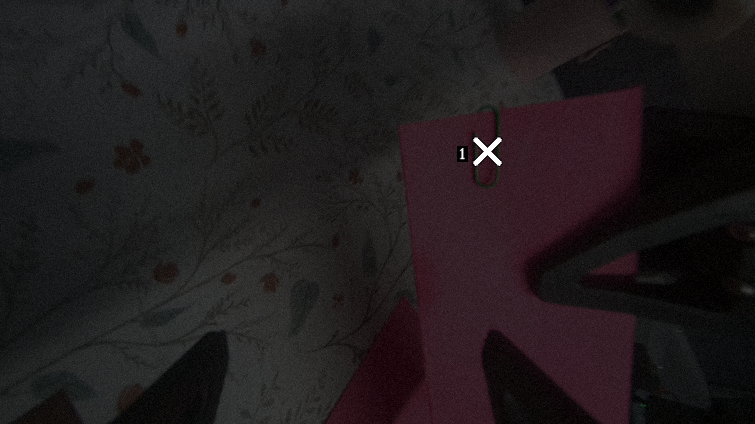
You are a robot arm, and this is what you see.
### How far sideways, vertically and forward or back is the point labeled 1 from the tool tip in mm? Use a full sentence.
The move that takes the tool tip to the point labeled 1, in its own frame, is 51 mm to the right, 47 mm up and 40 mm forward.

